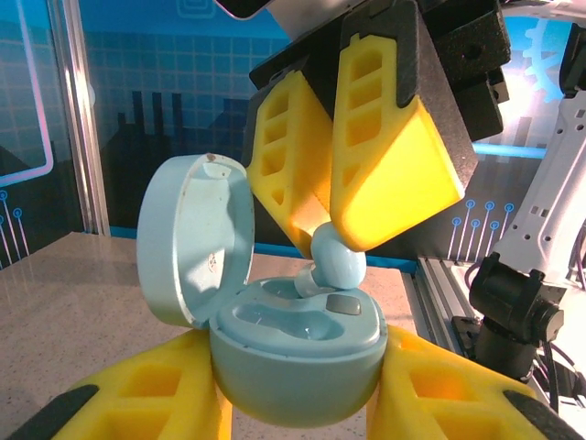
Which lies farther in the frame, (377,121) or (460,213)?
(460,213)

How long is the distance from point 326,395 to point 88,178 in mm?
839

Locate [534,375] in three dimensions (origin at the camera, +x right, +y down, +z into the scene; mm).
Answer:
(303, 196, 443)

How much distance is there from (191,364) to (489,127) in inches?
5.33

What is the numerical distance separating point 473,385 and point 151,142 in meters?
0.79

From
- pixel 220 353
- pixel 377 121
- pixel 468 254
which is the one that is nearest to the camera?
pixel 220 353

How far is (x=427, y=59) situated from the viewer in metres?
0.10

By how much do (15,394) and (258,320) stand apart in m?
0.46

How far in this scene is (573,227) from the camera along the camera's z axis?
368mm

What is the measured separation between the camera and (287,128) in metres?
0.12

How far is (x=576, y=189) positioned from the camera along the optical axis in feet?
1.17

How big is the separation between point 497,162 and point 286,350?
0.73 m

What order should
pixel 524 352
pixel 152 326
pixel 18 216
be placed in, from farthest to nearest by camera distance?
pixel 18 216 > pixel 152 326 > pixel 524 352

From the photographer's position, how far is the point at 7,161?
2.005ft

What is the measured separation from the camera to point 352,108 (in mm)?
103

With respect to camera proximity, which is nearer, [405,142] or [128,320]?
[405,142]

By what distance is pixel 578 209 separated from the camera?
36.3 centimetres

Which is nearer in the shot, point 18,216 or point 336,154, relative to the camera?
point 336,154

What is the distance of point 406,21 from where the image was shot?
101 mm

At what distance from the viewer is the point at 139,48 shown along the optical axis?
0.69 meters

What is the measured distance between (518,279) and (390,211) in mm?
371

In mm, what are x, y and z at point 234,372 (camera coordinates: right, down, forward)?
(-11, 29, 68)

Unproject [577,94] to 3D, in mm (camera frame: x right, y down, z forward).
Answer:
(295, -129, 366)
